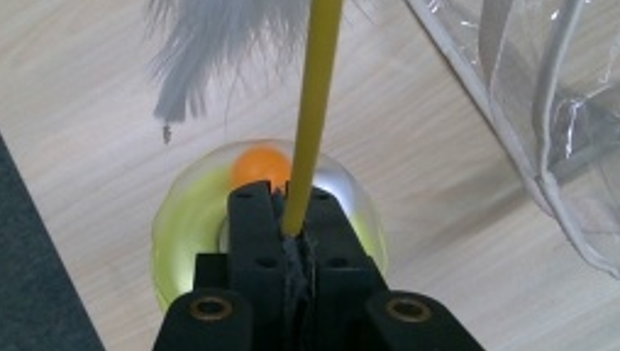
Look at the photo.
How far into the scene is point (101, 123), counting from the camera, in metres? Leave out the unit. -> 0.379
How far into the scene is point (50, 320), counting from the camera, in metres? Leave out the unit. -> 0.964
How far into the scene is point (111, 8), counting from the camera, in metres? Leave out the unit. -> 0.391
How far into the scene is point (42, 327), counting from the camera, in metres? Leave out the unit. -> 0.962
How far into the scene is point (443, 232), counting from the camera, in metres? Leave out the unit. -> 0.383
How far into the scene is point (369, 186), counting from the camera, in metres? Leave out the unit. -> 0.384
